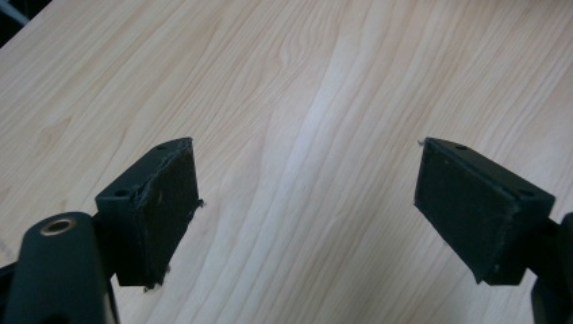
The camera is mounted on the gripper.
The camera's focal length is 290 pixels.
Prompt: How much is the distance from the spot at pixel (314,66) to the spot at pixel (214,30) (centimeters)? A rough figure will do.
Response: Best guess: 10 centimeters.

Prompt: From the camera, how far is the spot at pixel (556,50) (centimeters)? A rough figure will do.
Response: Looks like 16 centimeters.

Prompt: Of the two, the spot at pixel (54,23) and the spot at pixel (314,66), which one is farther back?
Response: The more distant is the spot at pixel (54,23).

Prompt: What's the z-distance of the spot at pixel (560,141) from the camera (centimeters)? A rough figure will do.
Response: Somewhere near 14 centimeters.

Prompt: Is the spot at pixel (214,30) nearer the camera than the spot at pixel (246,132), or is it the reverse?
Response: It's the spot at pixel (246,132).

Prompt: So how far away from us is the spot at pixel (300,70) in this picture (centimeters)? A rough figure will do.
Response: Depth: 20 centimeters.

